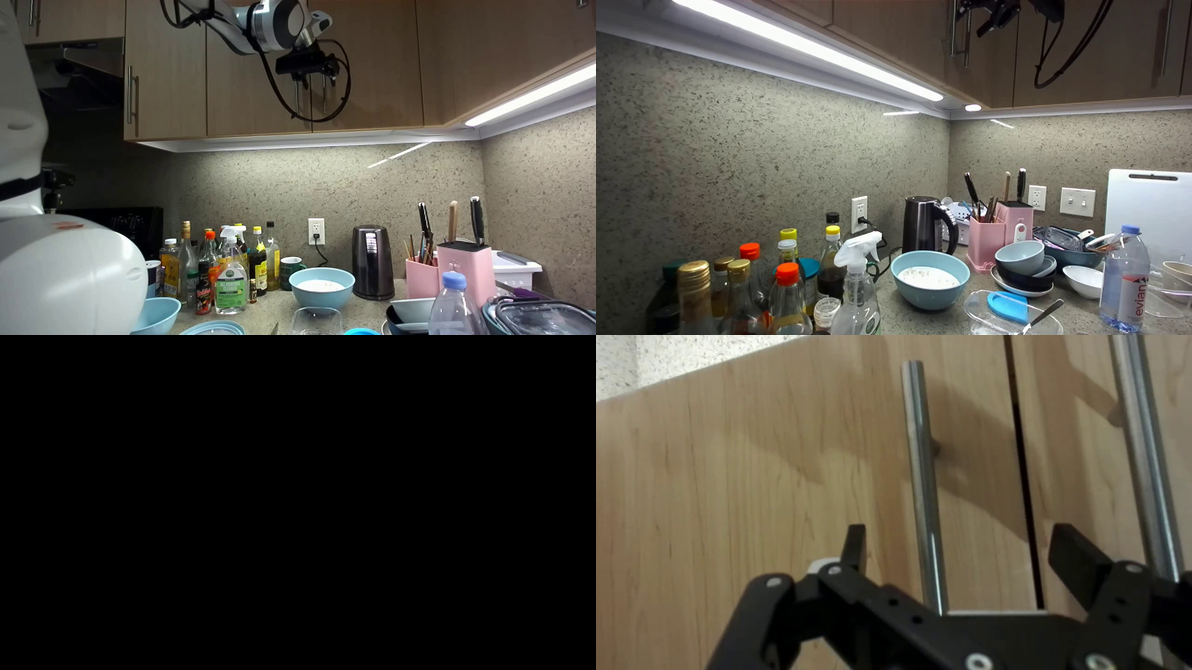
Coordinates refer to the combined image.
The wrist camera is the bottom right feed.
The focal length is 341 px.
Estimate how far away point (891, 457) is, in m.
0.203
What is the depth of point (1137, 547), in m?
0.159
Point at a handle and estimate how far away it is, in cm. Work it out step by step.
Position in the image: (924, 488)
Endpoints: (912, 489), (936, 487)
Apparent size = √((936 − 912)² + (489 − 487)²) = 24 px
Actual size ≈ 1.1 cm
Depth = focal length × actual size ÷ apparent size = 341 × 1.1 ÷ 24 = 15.6 cm
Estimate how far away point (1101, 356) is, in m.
0.168
